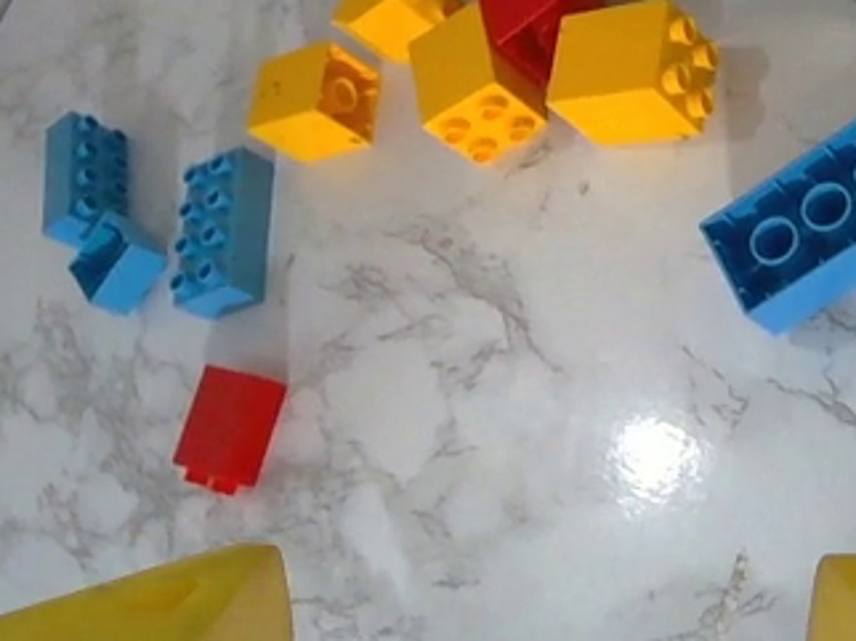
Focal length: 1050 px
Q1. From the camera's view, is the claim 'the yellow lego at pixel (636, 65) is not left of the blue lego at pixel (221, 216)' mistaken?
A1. no

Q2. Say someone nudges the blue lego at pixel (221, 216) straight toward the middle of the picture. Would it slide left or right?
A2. right

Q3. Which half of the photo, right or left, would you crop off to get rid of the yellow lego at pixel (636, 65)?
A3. right

